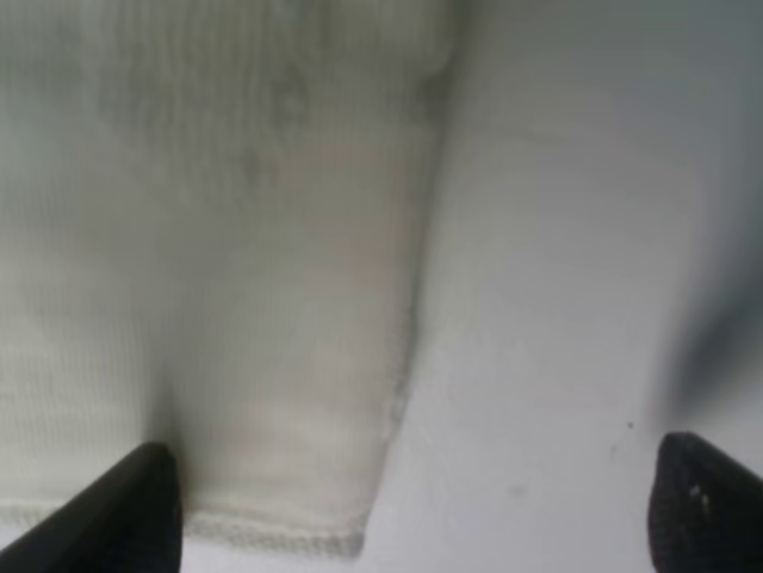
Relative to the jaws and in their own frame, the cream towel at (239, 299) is 3cm left, 3cm up and 0cm back.
